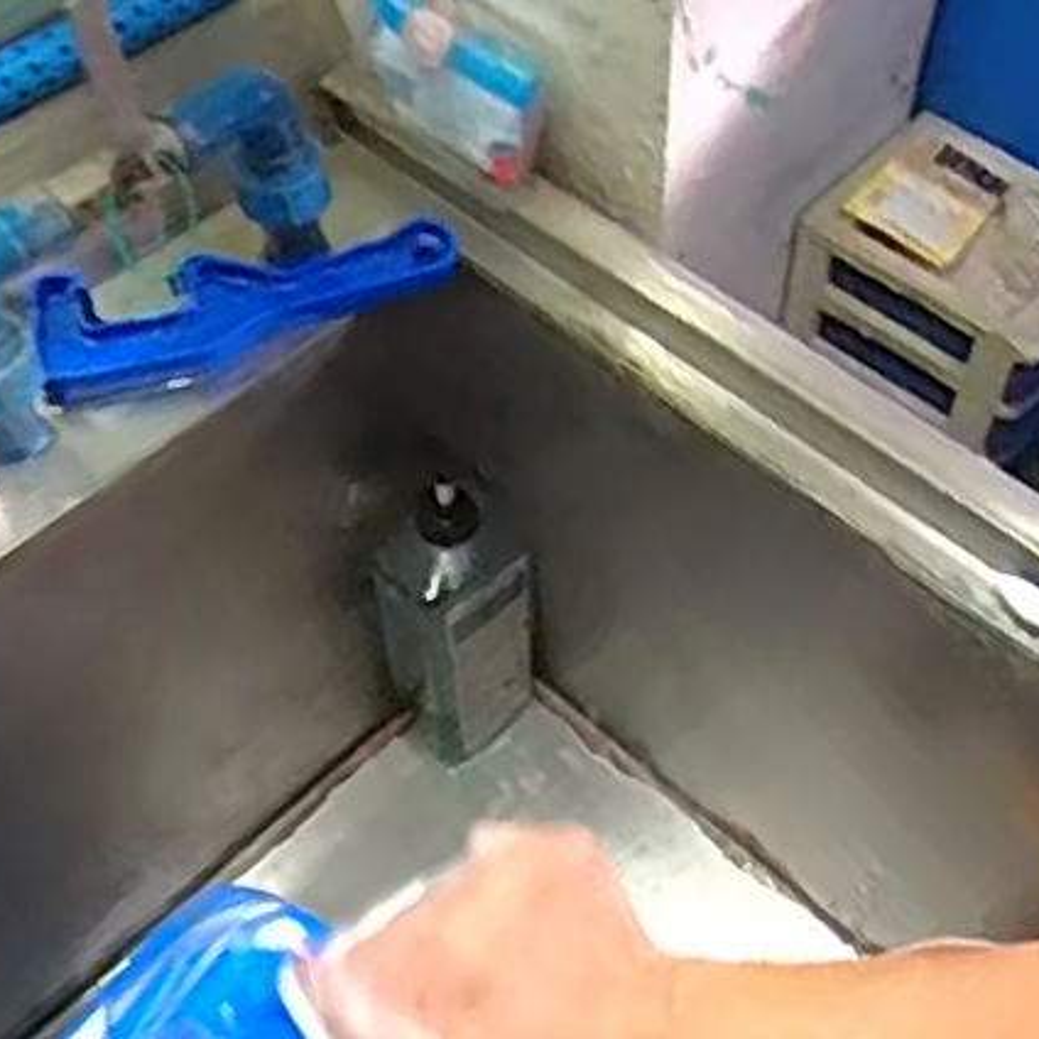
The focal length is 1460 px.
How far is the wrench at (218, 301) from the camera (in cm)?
69.7
